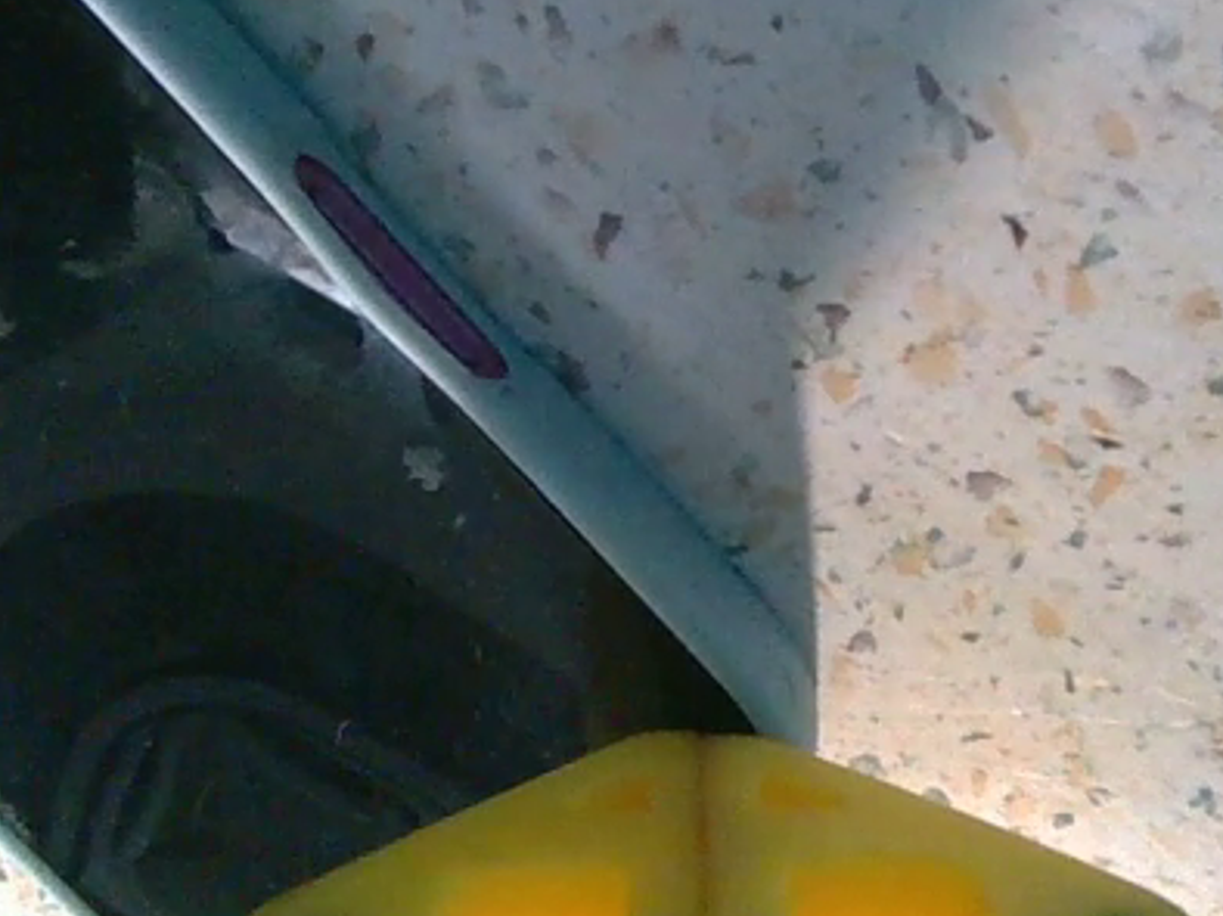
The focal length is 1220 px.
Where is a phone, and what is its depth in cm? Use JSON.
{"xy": [159, 520], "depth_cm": 10.4}
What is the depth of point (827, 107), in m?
0.083
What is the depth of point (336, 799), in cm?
10.9
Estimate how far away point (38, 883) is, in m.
0.131
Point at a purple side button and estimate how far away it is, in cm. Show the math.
Location: (401, 271)
Edges: (295, 160), (498, 378)
Span in the image = sqrt((498 - 295)^2 + (378 - 160)^2) = 298 px
Real span: about 2.2 cm
Distance = focal length * real span / span in the image = 1220 * 2.2 / 298 = 9.0 cm
